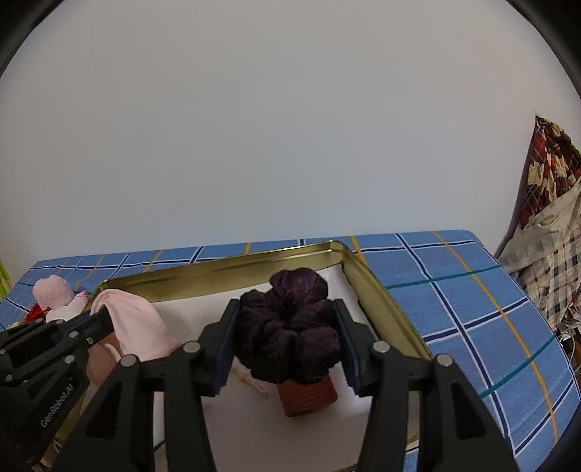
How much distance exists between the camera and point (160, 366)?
6.5cm

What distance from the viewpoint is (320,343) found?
3.40 inches

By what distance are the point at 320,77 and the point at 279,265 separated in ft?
0.711

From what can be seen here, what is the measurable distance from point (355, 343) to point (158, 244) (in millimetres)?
341

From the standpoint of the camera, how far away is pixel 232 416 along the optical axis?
0.364 feet

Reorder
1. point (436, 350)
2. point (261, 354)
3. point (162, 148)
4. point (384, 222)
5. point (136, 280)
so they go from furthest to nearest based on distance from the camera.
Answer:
1. point (384, 222)
2. point (162, 148)
3. point (136, 280)
4. point (436, 350)
5. point (261, 354)

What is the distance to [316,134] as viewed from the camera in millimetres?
234

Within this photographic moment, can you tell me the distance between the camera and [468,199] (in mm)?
276

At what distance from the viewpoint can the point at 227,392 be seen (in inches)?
5.02

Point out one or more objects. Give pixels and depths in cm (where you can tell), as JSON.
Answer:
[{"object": "dark purple velvet scrunchie", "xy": [291, 334], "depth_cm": 8.9}, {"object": "pink pouch", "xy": [138, 327]}]

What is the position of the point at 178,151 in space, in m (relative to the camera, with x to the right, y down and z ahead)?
(-0.138, -0.123, 0.240)

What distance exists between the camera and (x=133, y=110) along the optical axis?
19.8 cm

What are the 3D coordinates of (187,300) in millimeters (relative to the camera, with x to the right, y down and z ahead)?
(-106, 57, 215)

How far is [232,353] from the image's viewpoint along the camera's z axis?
89 millimetres

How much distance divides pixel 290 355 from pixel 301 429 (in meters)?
0.068

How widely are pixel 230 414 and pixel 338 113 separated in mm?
303

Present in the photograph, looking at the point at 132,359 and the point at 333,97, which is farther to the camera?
the point at 333,97
